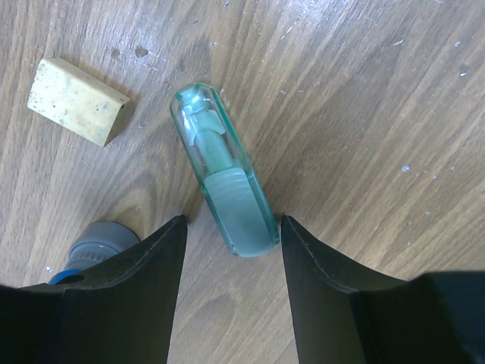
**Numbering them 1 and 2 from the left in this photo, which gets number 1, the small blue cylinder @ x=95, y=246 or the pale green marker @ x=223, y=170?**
The small blue cylinder

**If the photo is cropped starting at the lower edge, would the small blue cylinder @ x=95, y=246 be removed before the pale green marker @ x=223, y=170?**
Yes

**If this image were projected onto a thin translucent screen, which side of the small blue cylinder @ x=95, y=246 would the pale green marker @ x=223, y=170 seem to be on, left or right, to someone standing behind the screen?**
Left

